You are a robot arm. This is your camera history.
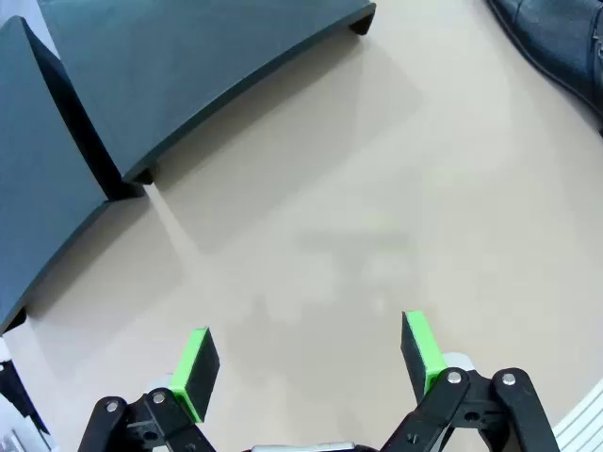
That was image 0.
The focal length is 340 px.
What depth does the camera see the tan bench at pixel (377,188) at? 24.5 cm
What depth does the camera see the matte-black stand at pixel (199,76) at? 20.2 cm
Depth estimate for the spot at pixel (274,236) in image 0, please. 25.4 cm
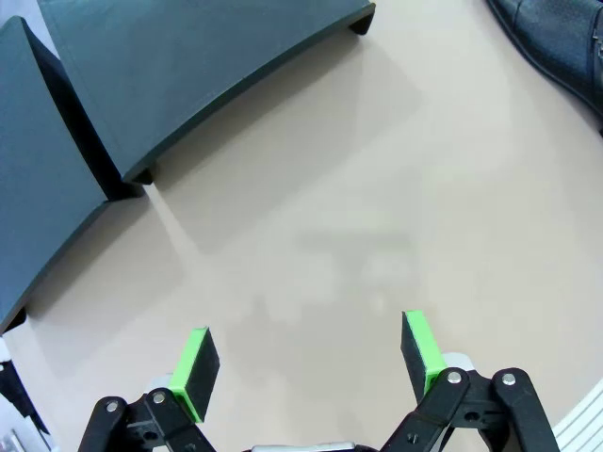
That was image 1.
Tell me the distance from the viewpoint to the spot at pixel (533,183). 22.6 cm
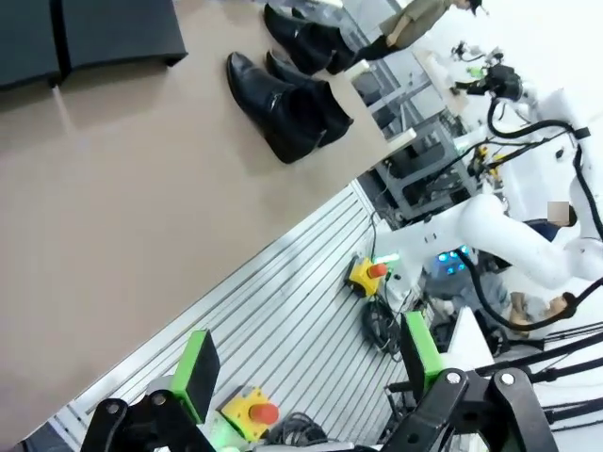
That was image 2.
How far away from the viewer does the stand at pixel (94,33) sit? 36.6 cm
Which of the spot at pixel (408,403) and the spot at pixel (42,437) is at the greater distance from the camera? The spot at pixel (408,403)
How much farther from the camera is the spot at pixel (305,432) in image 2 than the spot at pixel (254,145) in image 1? 36.3 cm
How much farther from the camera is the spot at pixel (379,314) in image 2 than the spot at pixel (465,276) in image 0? 69.8 cm
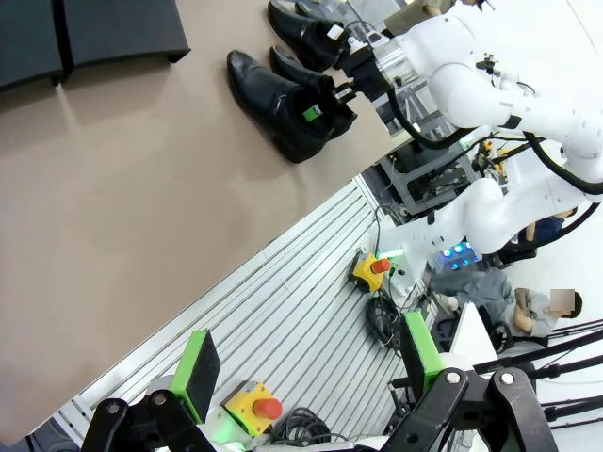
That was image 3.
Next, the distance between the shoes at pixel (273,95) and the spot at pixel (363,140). 39.0 cm
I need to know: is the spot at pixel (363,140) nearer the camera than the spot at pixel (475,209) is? No
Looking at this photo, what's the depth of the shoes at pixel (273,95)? 60.5 cm
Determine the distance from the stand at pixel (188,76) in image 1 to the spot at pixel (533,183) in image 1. 26.7 cm
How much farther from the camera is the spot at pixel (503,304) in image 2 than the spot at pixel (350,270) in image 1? 237.5 cm
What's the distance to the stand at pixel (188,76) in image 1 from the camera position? 20.2 cm
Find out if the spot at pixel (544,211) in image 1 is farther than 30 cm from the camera No
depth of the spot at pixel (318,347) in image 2 77.0 cm
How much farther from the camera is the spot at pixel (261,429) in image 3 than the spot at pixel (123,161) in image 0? 32.0 cm
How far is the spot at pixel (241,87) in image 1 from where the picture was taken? 20.7 cm
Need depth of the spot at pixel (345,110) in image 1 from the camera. 25.5 cm
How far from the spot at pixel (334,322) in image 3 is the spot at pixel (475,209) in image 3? 45.7 cm
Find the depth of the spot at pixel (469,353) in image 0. 22.2 cm
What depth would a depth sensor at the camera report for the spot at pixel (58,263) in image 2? 33.3 cm
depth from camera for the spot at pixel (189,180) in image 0 26.9 cm
